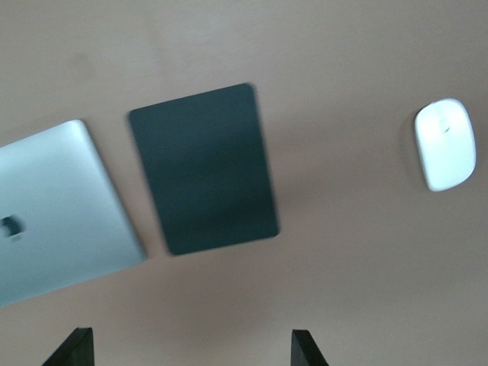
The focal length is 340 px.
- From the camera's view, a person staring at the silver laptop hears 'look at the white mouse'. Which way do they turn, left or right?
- right
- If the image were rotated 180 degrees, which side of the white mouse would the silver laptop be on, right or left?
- right
